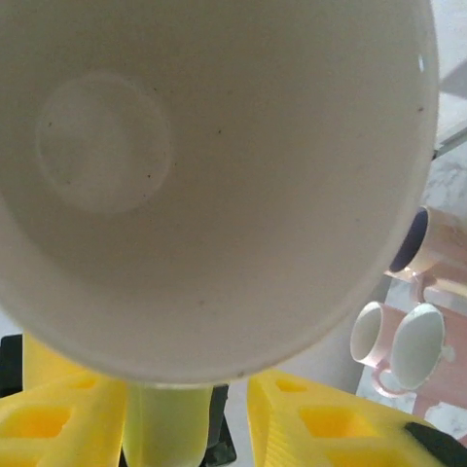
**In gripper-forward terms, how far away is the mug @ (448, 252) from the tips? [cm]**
Approximately 29 cm

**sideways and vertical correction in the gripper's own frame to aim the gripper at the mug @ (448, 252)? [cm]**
Right 27 cm; down 11 cm

